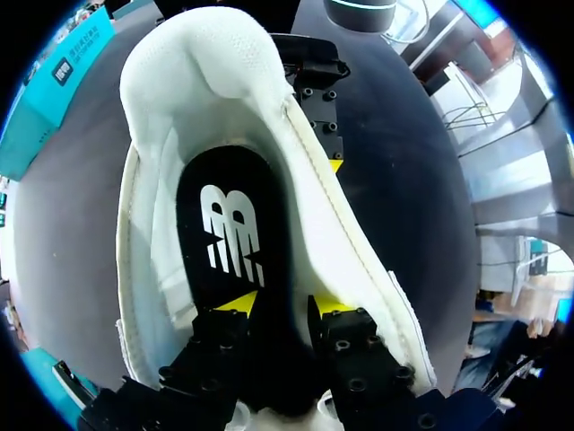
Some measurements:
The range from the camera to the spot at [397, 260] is 15.7 centimetres.
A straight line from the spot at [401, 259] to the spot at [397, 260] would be 0.5 centimetres long.
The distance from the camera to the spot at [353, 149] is 16.2 centimetres.
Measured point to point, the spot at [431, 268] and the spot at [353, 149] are 16.0 centimetres apart.
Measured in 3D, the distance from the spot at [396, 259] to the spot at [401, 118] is 17.1 centimetres.
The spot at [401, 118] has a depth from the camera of 18.2 centimetres.
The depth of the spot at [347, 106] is 16.9 centimetres.
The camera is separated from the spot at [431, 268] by 16.4 centimetres.
